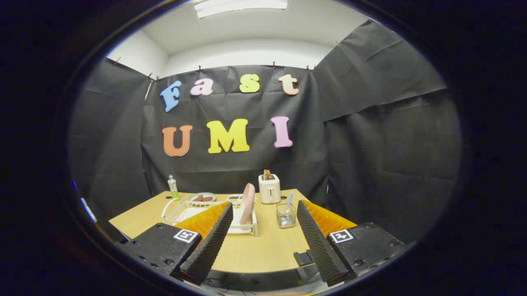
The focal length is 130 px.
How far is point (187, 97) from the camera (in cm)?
97.1
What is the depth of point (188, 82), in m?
0.96
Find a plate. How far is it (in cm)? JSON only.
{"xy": [206, 194], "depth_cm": 85.2}
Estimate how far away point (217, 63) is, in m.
1.05
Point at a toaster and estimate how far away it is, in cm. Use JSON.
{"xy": [269, 185], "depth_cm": 74.2}
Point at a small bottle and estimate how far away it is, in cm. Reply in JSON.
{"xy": [173, 186], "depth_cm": 69.7}
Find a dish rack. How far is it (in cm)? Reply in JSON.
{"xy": [191, 208], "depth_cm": 59.7}
